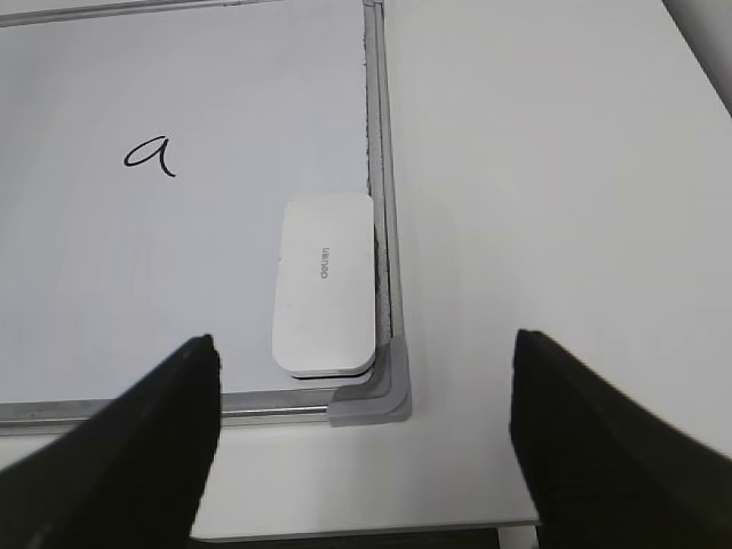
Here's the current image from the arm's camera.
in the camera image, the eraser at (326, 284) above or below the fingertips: above
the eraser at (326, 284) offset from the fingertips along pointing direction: 0.212 meters
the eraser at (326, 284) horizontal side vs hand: left
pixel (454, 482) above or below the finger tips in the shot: below
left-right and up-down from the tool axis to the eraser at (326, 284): left: 0.019 meters, then down: 0.089 meters
